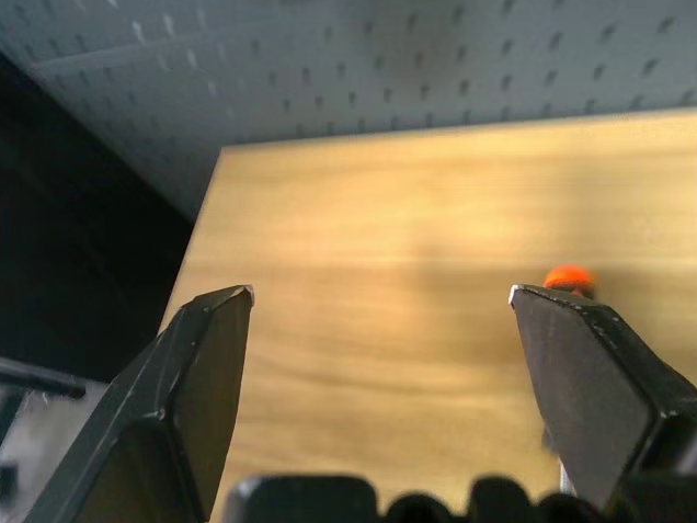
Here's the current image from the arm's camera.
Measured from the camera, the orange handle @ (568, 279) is 211 mm away.
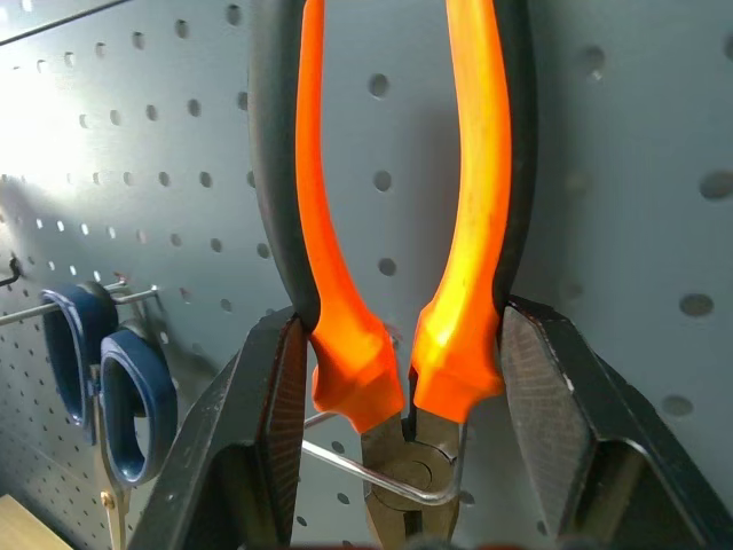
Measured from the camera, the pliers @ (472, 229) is 85 mm away.
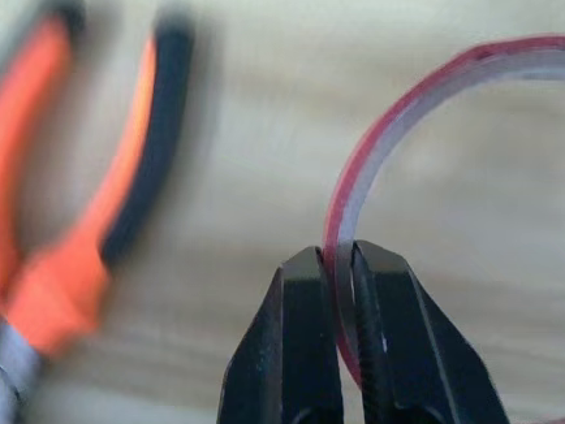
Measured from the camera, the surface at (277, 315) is 75 mm away.
